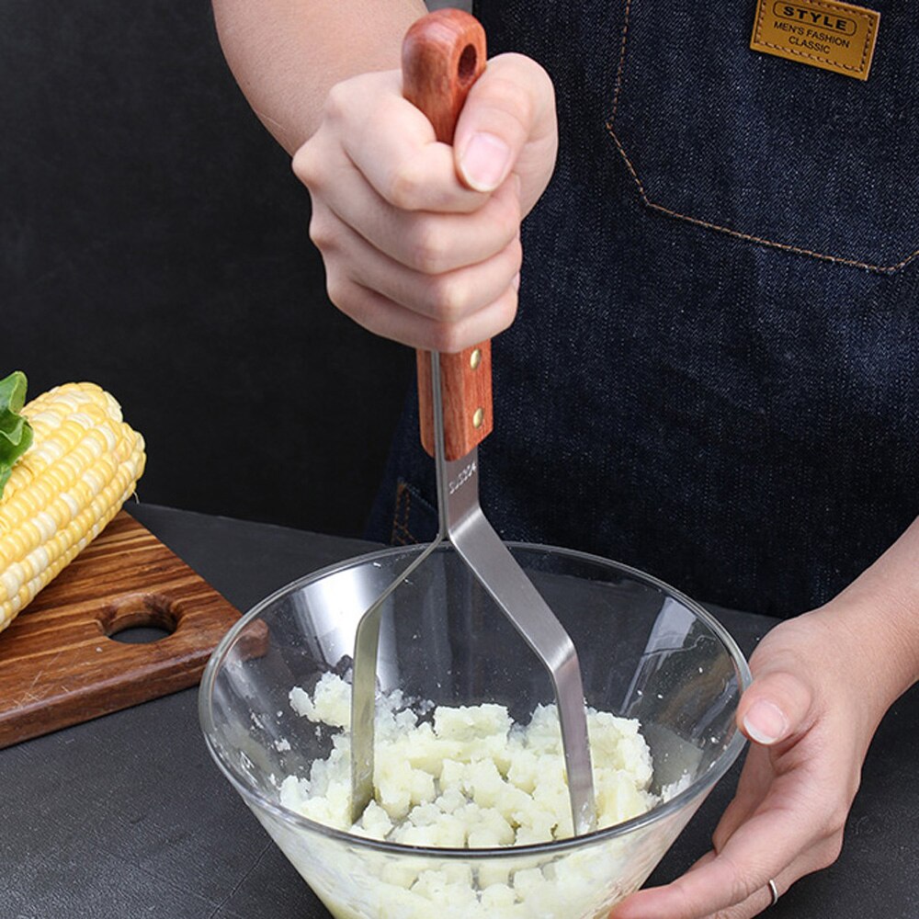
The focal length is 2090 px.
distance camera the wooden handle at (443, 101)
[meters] The camera is 0.649m from the wooden handle at (443, 101).
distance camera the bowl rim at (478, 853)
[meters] The camera is 0.669m from the bowl rim at (478, 853).
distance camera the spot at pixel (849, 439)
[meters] The camera is 0.977m from the spot at pixel (849, 439).
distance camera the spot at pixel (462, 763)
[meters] The camera is 0.824m from the spot at pixel (462, 763).
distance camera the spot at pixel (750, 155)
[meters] The camera is 0.949m from the spot at pixel (750, 155).
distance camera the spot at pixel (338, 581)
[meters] The camera is 0.843m from the spot at pixel (338, 581).
